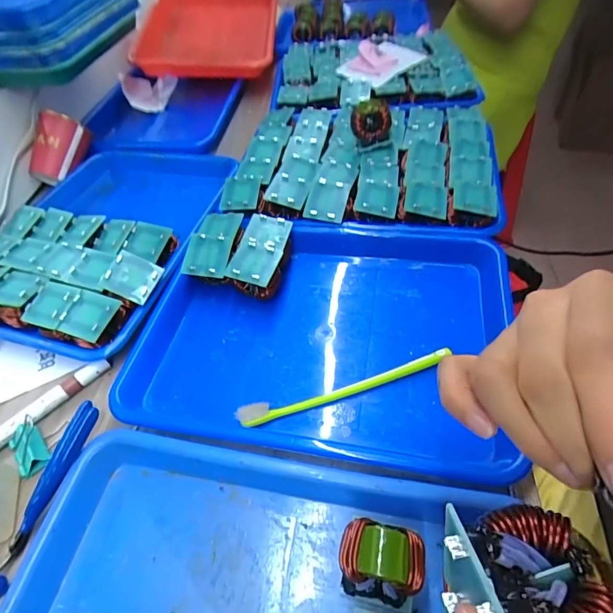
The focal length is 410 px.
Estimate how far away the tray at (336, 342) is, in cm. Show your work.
Edge pixels: (107, 397), (529, 467)
Physical size ≈ 40.0 cm
Size in the image = √((529 - 107)² + (467 - 397)²) = 428 px
Depth = focal length × physical size / size in the image = 410 × 40.0 / 428 = 38.3 cm
